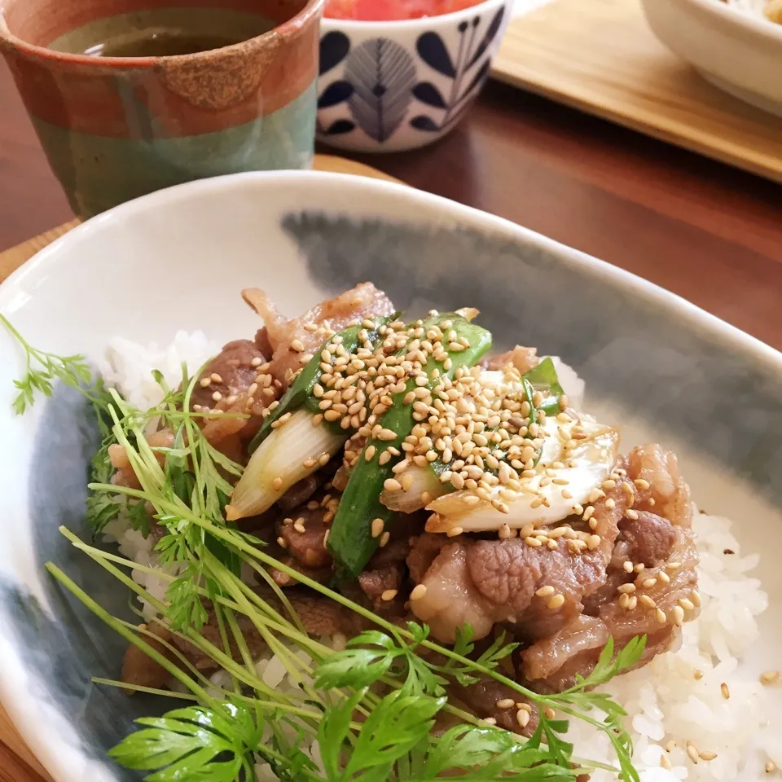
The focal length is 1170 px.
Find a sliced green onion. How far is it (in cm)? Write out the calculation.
Location: (375, 474)
Endpoints: (336, 560), (465, 320)
Span in pixels = sqrt((465 - 336)^2 + (560 - 320)^2) = 272 px
Real span: about 5.5 cm
Depth = focal length * real span / span in pixels = 1170 * 5.5 / 272 = 23.7 cm
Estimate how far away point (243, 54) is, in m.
0.28
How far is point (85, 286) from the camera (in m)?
0.29
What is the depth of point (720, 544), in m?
0.27
